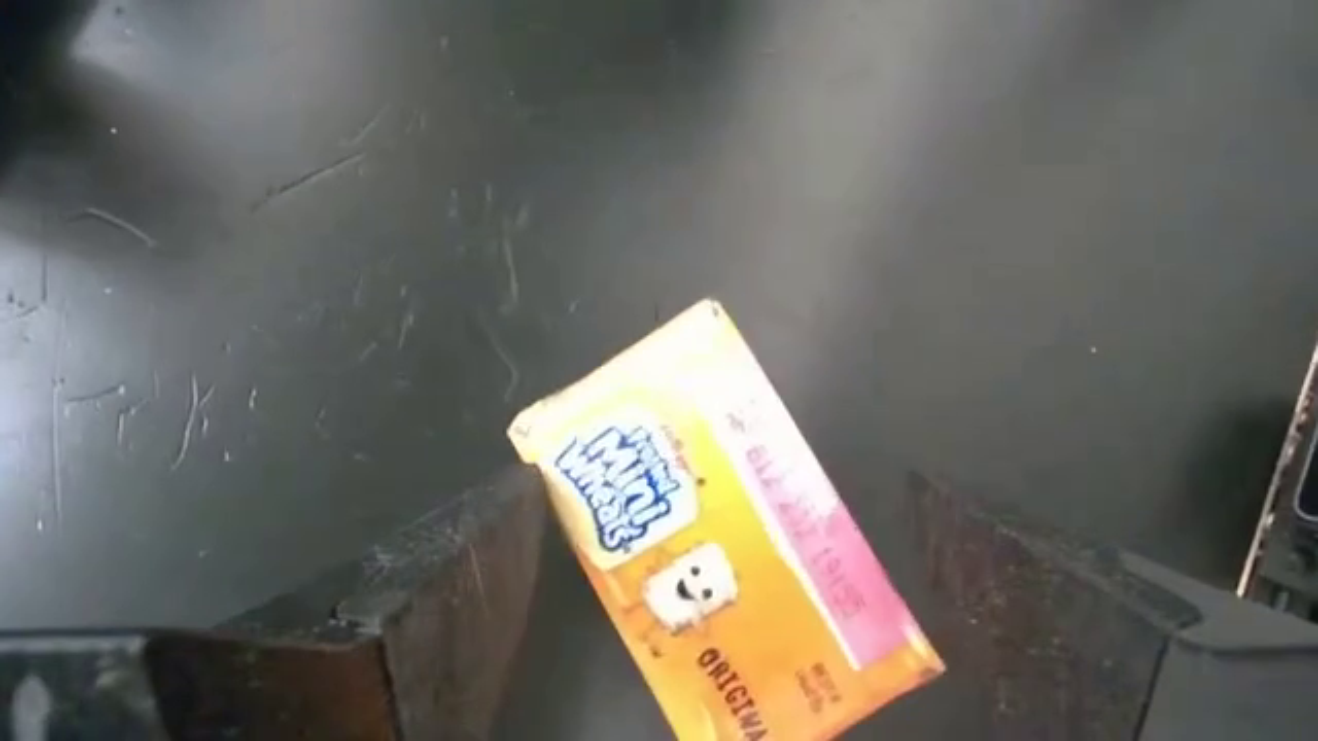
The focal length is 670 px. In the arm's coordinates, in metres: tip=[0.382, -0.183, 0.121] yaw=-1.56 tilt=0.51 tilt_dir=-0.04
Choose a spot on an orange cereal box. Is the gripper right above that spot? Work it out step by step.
Orange cereal box: at (767, 626)
Where the gripper would land: (726, 492)
Error right in the image ≈ 0.007 m
Error up in the image ≈ -0.022 m
Image right, in the arm's axes = (cos(yaw), sin(yaw)) = (cos(-1.56), sin(-1.56)) = (0.011, -1.000)
Image up, in the arm's axes = (-sin(yaw), cos(yaw)) = (1.000, 0.011)
Move = error right * image right + error up * image up = 0.007 * (0.011, -1.000) + (-0.022) * (1.000, 0.011) = (-0.022, -0.007) m
Goal = tip + move = (0.382, -0.183) + (-0.022, -0.007) = (0.360, -0.190) m
Distance to move = sqrt((-0.022)^2 + (-0.007)^2) = 0.023 m
Lined up (within 0.02 m)? 0.023 >= 0.02, so no
